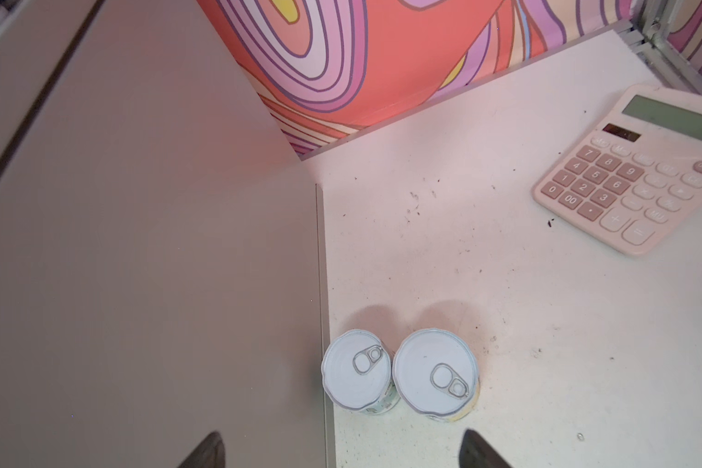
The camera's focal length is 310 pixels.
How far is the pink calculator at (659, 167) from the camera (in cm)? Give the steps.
Actual size ≈ 12.7 cm
Edge pixels: (605, 115), (699, 206)
Apparent size = √((699 − 605)² + (206 − 115)²) = 131 px
Depth = focal length × actual size ÷ apparent size = 310 × 12.7 ÷ 131 = 30.1 cm
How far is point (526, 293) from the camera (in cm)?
33.2
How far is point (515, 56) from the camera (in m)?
0.482
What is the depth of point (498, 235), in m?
0.370
